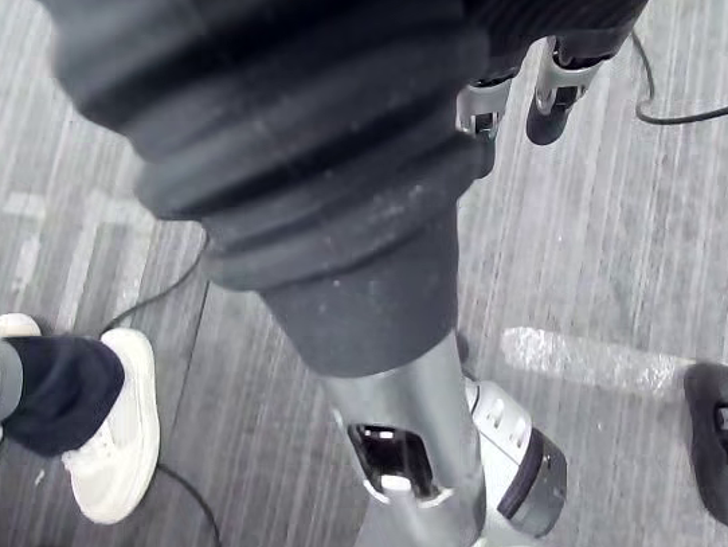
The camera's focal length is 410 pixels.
- Range to pixel (24, 6)? Reply in plain English.
- Pixel (24, 6) sits about 79.7 cm away.
- Now find how far the grey plank floor at pixel (641, 260) is from pixel (24, 6). Reply in plain English.
- Estimated: 119.2 cm.
- Figure out the depth difference between the grey plank floor at pixel (641, 260) and the closer pixel (284, 86)
Reply in plain English.
- The grey plank floor at pixel (641, 260) sits 53.3 cm further back.
- How much further from the camera does pixel (231, 488) appear to be than pixel (601, 31)? Reply in plain English.
- 47.3 cm, approximately.
- dist pixel (231, 488) to pixel (40, 237)? Reply in plain English.
- About 54.2 cm.
- How far are pixel (707, 477) and pixel (284, 86) from each other? Reply in plain English.
- ~71.5 cm
- Measure how far pixel (26, 315) and pixel (601, 31) are from each other. Reply in plain English.
- About 86.8 cm.
- quick q: pixel (707, 477) under 29 cm from the cam?
- No.
